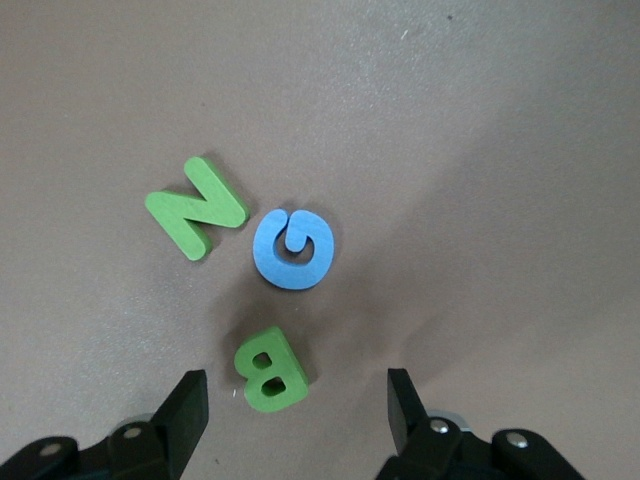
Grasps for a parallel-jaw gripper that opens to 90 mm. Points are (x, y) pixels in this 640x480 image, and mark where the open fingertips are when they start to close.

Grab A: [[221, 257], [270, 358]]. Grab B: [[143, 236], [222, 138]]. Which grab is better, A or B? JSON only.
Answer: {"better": "B", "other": "misses"}

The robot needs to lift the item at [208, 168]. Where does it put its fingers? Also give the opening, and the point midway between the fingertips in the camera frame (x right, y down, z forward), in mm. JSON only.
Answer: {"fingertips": [[152, 248], [252, 165]], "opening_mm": 53, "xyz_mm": [-48, -13, 154]}

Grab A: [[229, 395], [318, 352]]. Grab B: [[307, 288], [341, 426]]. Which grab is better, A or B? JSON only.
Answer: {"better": "A", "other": "misses"}

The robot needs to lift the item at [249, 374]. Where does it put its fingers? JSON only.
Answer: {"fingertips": [[219, 386], [324, 347]]}

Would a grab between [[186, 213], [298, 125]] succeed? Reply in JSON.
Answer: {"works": false, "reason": "misses"}

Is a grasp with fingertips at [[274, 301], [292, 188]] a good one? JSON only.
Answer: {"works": true}

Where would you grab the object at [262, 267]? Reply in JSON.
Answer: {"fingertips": [[286, 301], [309, 194]]}

